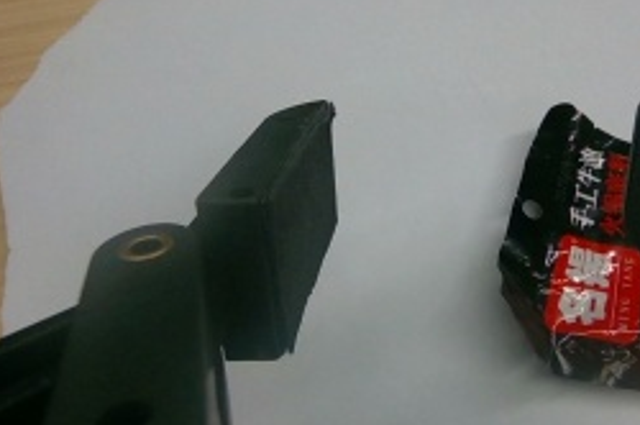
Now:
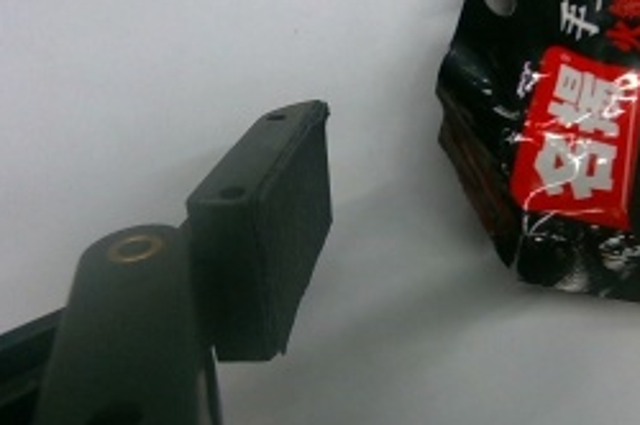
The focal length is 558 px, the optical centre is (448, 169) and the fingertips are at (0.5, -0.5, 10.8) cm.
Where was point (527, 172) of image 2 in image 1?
[553, 310]
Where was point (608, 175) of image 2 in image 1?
[602, 310]
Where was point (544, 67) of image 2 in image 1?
[561, 248]
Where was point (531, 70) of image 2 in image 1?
[553, 250]
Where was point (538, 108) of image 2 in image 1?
[559, 272]
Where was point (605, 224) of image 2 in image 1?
[603, 338]
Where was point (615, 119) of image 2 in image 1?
[607, 276]
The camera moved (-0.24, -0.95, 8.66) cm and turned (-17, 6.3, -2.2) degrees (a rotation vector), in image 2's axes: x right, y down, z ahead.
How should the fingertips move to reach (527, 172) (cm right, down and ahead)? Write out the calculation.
Same point in image 1: (553, 310)
Lens distortion: small
Corrected for the turn = (553, 310) rotated by (17, -6.3, 2.2) degrees = (486, 143)
Disparity in x = 486 - 527 = -41 px
Pixels from centre = 486 - 448 = 38 px
Depth = (focal length * move right - pixels from centre * move ahead) / disparity = (558 * (-0.24) - 38 * 8.66) / (-41) = (-133.92 - 329.08) / (-41) = -463 / (-41) = 11.3 cm
Right of the camera = (x - centre x) * depth / focal length = (527 - 448) * 11.3 / 558 = 1.6 cm
Down from the camera = (y - centre y) * depth / focal length = (172 - 169) * 11.3 / 558 = 0.1 cm
From the fingertips = (right, down, depth) - fingertips = (1.6, 0.1, 11.3) - (0.5, -0.5, 10.8) = (1.1, 0.6, 0.5) cm
Between the fingers? yes
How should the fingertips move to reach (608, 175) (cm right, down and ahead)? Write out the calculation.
Same point in image 1: (602, 310)
Lens distortion: small
Corrected for the turn = (602, 310) rotated by (17, -6.3, 2.2) degrees = (532, 144)
Disparity in x = 532 - 608 = -76 px
Pixels from centre = 532 - 448 = 84 px
Depth = (focal length * move right - pixels from centre * move ahead) / disparity = (558 * (-0.24) - 84 * 8.66) / (-76) = (-133.92 - 727.44) / (-76) = -861.36 / (-76) = 11.3 cm
Right of the camera = (x - centre x) * depth / focal length = (608 - 448) * 11.3 / 558 = 3.2 cm
Down from the camera = (y - centre y) * depth / focal length = (175 - 169) * 11.3 / 558 = 0.1 cm
From the fingertips = (right, down, depth) - fingertips = (3.2, 0.1, 11.3) - (0.5, -0.5, 10.8) = (2.7, 0.6, 0.5) cm
Between the fingers? maybe
